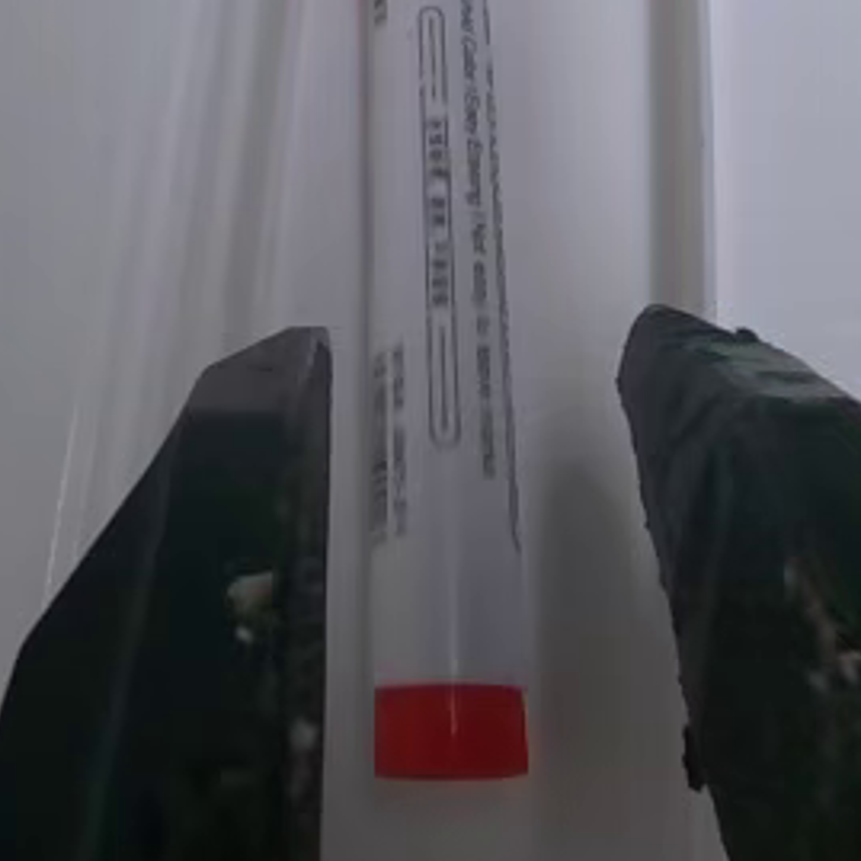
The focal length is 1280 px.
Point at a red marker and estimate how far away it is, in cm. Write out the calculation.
Location: (443, 459)
Edge pixels: (369, 234), (500, 229)
Apparent size = sqrt((500 - 369)^2 + (234 - 229)^2) = 131 px
Actual size: about 1.3 cm
Depth = focal length * actual size / apparent size = 1280 * 1.3 / 131 = 12.7 cm
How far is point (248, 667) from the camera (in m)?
0.06
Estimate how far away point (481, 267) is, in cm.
12.6
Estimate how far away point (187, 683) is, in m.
0.06
